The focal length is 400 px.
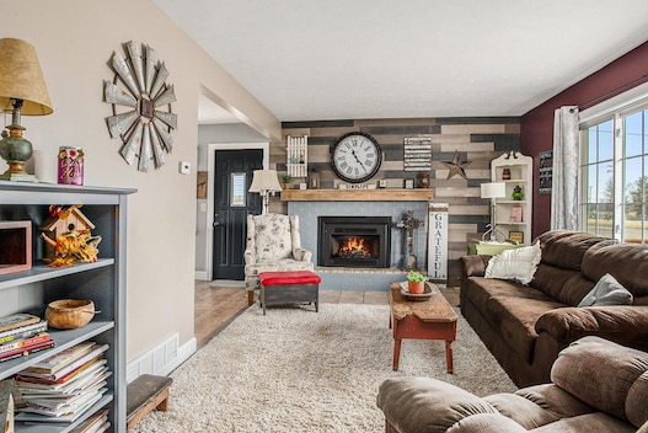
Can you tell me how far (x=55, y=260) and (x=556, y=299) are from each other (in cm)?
338

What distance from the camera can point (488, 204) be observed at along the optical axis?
587 centimetres

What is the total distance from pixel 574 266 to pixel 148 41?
142 inches

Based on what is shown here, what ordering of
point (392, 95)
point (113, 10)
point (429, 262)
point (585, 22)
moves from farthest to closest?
point (429, 262) → point (392, 95) → point (585, 22) → point (113, 10)

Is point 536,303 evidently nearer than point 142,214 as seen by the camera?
No

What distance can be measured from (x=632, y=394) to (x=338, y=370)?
5.83 ft

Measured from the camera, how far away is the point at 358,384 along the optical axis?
2584 mm

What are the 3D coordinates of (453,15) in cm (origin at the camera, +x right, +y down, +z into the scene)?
(90, -140, 277)

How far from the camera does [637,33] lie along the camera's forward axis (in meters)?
3.05

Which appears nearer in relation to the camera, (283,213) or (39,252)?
(39,252)

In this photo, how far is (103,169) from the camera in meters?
2.16

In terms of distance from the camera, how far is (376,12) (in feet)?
8.95

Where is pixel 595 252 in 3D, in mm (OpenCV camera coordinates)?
(2057, 274, 3066)

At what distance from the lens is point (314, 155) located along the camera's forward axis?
612 centimetres

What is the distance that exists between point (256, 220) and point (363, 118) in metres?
2.26

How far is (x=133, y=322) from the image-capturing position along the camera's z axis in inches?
95.0

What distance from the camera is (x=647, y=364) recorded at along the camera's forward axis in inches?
55.6

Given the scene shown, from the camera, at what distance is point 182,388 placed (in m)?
2.52

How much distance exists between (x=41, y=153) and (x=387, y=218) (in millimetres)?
4696

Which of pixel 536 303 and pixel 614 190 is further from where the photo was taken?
pixel 614 190

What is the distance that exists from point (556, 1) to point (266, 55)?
7.27 feet

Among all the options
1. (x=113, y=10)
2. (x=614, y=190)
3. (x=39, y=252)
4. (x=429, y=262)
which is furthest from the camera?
(x=429, y=262)

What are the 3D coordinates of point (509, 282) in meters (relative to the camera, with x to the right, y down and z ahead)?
(1.74, 0.62, 3.78)
